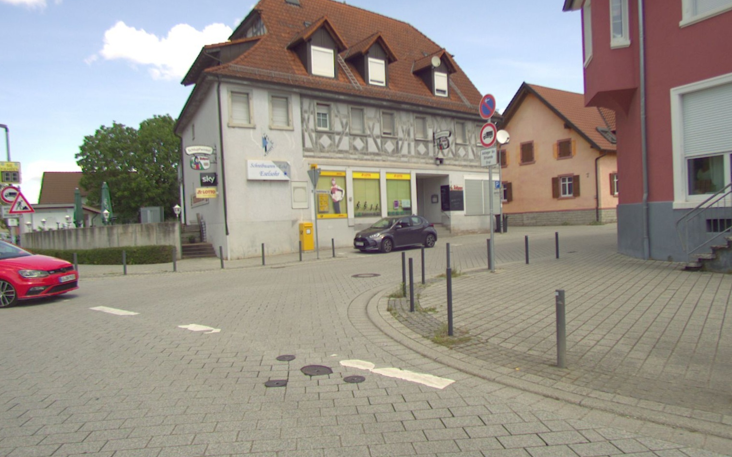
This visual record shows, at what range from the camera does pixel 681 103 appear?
11599mm

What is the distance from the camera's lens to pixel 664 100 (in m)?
11.8

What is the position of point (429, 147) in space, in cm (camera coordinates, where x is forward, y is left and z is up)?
(2699, -351, 437)

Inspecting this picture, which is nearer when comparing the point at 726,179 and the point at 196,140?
the point at 726,179

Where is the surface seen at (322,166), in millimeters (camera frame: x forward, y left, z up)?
(22615, 2035, 2822)

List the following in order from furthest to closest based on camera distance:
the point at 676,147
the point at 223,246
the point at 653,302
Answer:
1. the point at 223,246
2. the point at 676,147
3. the point at 653,302

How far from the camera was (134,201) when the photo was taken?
57639mm

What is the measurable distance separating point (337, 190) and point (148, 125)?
1905 inches

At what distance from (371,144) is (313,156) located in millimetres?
3470

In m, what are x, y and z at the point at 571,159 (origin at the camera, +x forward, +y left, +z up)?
(34.27, -14.48, 4.73)

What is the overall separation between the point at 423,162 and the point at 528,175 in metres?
13.8

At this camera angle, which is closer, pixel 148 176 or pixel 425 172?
pixel 425 172

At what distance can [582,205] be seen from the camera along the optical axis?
33789mm

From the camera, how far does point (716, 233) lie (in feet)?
35.4

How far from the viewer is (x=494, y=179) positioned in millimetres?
30026

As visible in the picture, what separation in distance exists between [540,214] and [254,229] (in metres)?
23.7

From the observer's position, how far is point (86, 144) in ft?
192

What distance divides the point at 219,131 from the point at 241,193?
2592mm

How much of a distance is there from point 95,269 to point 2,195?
17.2ft

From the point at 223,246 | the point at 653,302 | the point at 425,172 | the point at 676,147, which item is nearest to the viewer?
the point at 653,302

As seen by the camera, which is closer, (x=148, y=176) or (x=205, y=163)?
(x=205, y=163)

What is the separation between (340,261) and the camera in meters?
18.0

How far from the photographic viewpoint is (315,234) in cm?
1845
